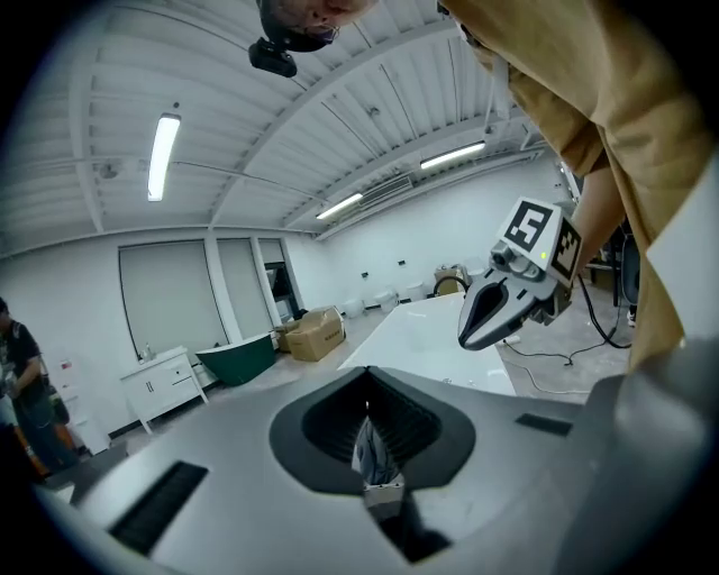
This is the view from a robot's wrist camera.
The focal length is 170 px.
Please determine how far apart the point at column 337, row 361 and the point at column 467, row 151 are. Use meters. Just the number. 3.915
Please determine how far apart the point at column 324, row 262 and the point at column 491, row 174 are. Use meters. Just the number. 4.958
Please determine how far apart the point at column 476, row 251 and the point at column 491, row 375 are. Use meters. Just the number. 3.882
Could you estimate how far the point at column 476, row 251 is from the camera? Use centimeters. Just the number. 347.7
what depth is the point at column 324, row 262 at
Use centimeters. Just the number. 500.6
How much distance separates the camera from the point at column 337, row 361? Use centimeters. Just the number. 223.4
